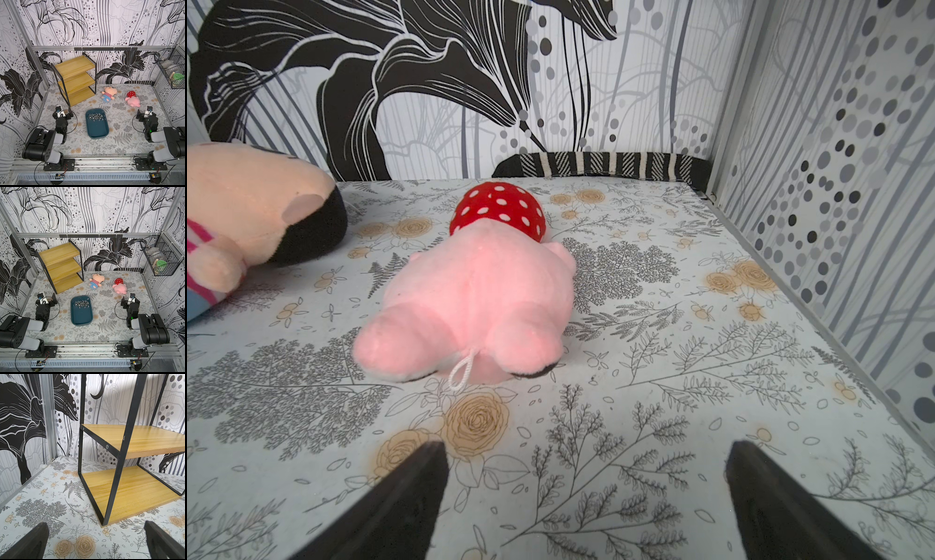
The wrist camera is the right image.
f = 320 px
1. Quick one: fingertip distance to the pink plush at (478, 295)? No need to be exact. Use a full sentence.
The pink plush at (478, 295) is located 9 centimetres from the end effector's fingertips.
